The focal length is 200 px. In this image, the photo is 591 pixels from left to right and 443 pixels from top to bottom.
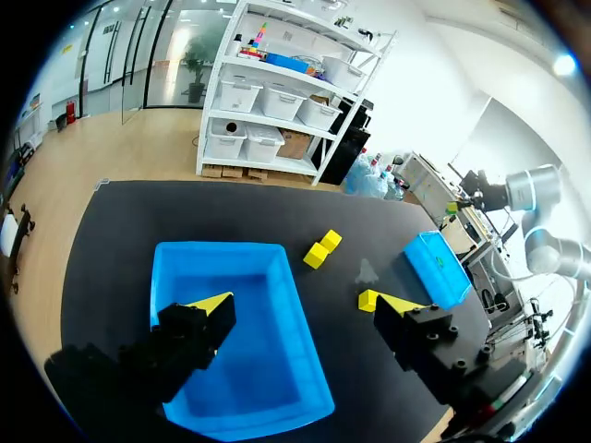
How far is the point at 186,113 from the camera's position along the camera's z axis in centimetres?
198.3

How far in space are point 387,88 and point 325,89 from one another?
36.75 inches

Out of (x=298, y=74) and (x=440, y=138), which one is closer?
(x=298, y=74)

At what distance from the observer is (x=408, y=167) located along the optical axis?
305.2 centimetres

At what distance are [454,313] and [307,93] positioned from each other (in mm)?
1946

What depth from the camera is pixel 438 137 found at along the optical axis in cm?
246.2

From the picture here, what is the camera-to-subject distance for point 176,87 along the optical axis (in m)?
1.790

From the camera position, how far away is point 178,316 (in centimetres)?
6.3

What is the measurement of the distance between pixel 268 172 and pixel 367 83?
3.872ft

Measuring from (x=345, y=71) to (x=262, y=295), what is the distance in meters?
1.515

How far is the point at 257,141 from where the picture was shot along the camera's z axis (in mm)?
1379

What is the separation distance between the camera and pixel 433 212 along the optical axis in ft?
8.907

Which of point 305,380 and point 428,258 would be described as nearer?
point 305,380

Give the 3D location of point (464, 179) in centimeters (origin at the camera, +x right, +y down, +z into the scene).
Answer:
(243.7, -70.0, 216.7)

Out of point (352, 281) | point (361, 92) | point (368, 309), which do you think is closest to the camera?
point (368, 309)

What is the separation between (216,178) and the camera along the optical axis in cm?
146.6

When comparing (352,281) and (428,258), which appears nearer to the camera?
(352,281)

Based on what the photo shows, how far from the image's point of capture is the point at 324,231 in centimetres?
42.6

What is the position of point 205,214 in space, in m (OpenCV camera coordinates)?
(-0.183, -0.020, 0.327)

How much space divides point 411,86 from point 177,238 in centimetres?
289.4

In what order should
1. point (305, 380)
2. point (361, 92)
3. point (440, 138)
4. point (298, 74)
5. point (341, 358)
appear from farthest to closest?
point (440, 138)
point (361, 92)
point (298, 74)
point (341, 358)
point (305, 380)

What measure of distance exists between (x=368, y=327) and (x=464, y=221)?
9.896 feet

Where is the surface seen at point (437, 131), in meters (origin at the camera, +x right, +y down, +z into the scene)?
(2.192, -1.550, 2.381)
